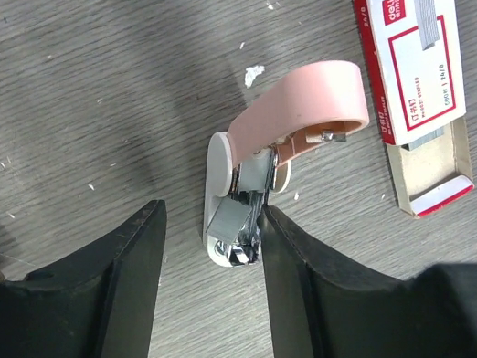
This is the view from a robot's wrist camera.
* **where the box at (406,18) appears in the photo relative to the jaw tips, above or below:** above
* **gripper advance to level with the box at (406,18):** 2.3 inches
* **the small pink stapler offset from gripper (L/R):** right by 1.0 inches
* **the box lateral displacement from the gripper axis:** right by 3.1 inches
